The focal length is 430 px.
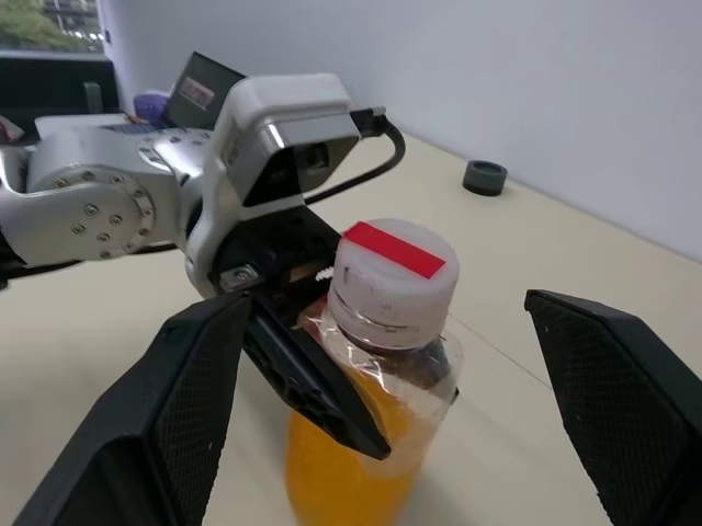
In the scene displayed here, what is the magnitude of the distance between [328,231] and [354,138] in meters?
0.044

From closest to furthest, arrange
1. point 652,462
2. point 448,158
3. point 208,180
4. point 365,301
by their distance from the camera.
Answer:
point 652,462 < point 365,301 < point 208,180 < point 448,158

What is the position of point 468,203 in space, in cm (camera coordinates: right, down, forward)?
(17.8, -8.4, 61.5)

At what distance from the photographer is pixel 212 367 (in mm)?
78

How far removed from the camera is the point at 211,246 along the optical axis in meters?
0.185

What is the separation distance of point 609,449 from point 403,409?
0.221 ft

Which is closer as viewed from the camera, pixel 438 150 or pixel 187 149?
pixel 187 149

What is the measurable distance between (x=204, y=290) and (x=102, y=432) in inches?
5.79

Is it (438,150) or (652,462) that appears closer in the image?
(652,462)

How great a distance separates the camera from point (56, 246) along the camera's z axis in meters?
0.201

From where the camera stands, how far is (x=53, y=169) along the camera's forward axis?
7.40 inches

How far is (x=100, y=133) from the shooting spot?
0.707ft

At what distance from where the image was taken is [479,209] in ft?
1.977

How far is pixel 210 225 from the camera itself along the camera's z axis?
180 millimetres

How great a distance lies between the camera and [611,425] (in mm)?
72

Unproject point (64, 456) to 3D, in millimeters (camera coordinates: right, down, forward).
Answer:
(-36, 25, 55)

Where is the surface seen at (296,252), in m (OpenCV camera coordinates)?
(-0.019, -0.004, 0.171)

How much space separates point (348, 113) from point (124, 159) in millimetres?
114

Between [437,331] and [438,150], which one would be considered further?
[438,150]

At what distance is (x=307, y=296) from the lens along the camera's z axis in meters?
0.172

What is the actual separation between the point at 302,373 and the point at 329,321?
19 mm

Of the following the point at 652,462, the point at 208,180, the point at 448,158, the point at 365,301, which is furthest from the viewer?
the point at 448,158
